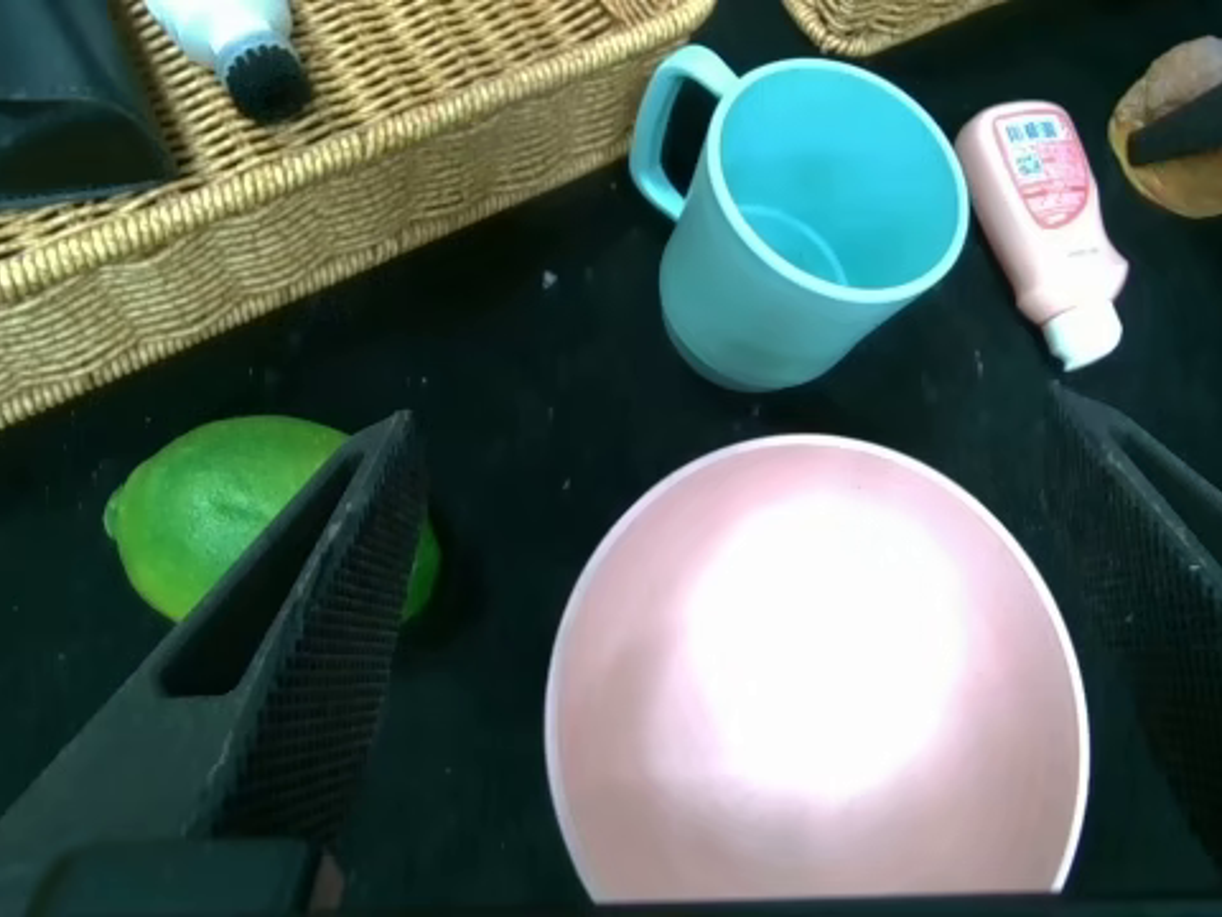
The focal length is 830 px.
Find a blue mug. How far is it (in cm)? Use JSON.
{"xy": [821, 215], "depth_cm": 29.8}
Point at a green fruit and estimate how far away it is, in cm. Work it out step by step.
Position in the image: (210, 487)
Edge pixels: (130, 576), (274, 418)
Size in pixels = sqrt((274 - 130)^2 + (576 - 418)^2) = 214 px
Actual size: about 5.2 cm
Distance from the camera = focal length * actual size / size in pixels = 830 * 5.2 / 214 = 20.2 cm
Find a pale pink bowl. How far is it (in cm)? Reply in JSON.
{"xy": [821, 739], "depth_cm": 27.3}
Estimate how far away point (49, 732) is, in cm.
23.1
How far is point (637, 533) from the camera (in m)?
0.223
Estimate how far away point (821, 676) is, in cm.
27.7
